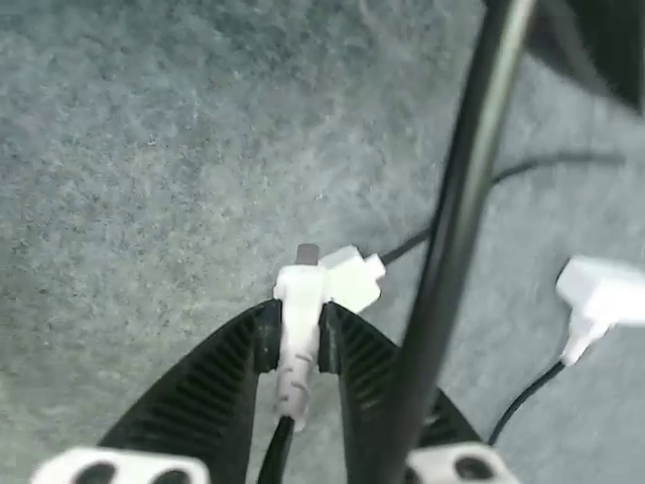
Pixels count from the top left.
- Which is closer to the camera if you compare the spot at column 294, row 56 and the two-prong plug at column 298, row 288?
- The two-prong plug at column 298, row 288.
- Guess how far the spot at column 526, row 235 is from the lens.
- About 24.1 centimeters.
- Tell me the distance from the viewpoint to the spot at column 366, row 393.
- About 9.8 centimeters.
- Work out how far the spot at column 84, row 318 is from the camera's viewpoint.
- About 23.4 centimeters.
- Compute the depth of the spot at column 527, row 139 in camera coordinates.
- About 21.9 centimeters.
